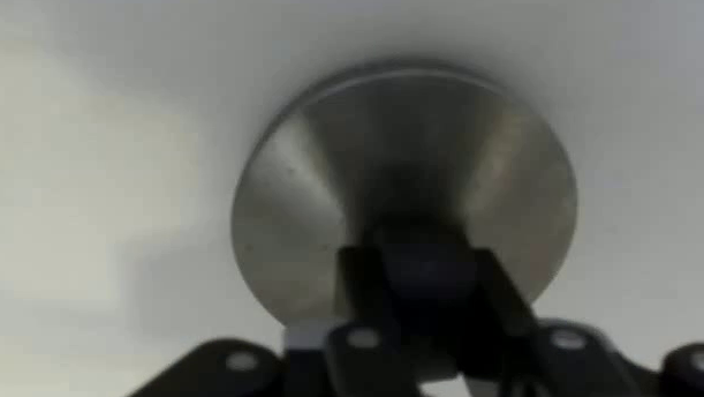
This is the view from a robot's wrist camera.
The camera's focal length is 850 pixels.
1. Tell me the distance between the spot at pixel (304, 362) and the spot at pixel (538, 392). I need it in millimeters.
34 mm
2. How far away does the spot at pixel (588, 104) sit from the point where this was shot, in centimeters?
19.0 cm
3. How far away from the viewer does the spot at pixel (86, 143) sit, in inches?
7.2 in
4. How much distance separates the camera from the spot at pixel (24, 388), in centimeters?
21.5 cm
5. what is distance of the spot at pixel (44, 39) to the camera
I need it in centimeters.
17.0 cm
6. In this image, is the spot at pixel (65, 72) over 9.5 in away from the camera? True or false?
False
